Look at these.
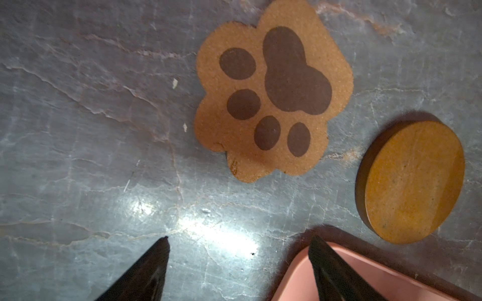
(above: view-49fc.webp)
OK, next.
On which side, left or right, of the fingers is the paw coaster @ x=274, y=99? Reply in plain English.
Hmm, right.

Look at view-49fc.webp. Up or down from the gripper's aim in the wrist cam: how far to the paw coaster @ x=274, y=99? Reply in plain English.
Target offset 61 mm up.

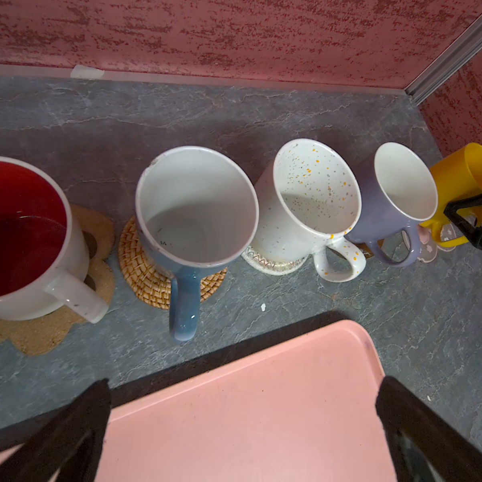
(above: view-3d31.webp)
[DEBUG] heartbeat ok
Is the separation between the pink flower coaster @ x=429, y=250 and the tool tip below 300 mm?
No.

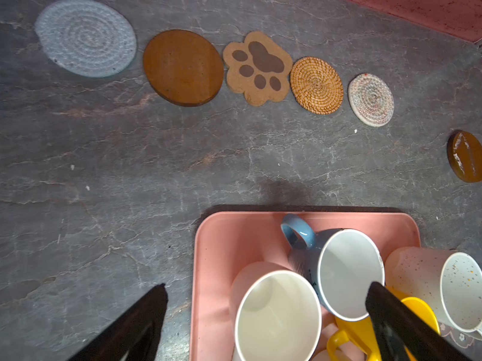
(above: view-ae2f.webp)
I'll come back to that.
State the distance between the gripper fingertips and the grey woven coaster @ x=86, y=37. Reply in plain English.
About 368 mm straight-line.

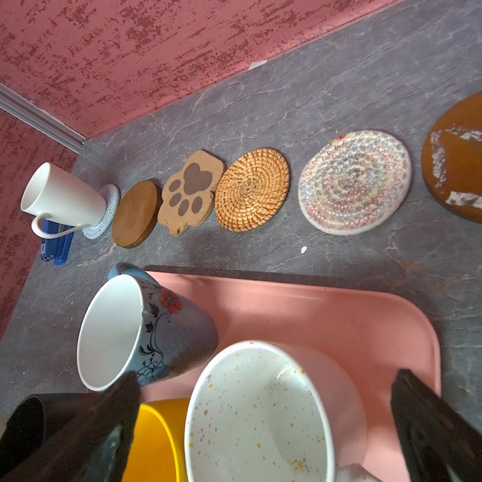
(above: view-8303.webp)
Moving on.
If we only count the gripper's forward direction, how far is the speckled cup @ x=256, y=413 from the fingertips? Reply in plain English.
Around 69 mm forward.

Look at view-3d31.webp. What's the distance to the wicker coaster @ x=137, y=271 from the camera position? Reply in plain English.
I'd say 252 mm.

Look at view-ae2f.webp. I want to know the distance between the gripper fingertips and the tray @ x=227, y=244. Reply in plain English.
That's about 192 mm.

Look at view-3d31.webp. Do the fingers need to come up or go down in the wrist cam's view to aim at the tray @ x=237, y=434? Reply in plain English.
Down, in the image.

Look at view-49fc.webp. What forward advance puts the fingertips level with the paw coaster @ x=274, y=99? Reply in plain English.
72 mm forward.

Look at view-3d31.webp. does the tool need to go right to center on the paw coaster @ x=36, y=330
No.

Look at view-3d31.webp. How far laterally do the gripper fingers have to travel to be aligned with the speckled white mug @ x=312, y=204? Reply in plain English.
For the speckled white mug @ x=312, y=204: 79 mm right.

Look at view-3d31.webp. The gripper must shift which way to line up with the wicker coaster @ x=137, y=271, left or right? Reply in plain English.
left

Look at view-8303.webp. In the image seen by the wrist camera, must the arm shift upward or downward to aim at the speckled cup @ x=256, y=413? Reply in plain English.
Shift down, then it points at the speckled cup @ x=256, y=413.

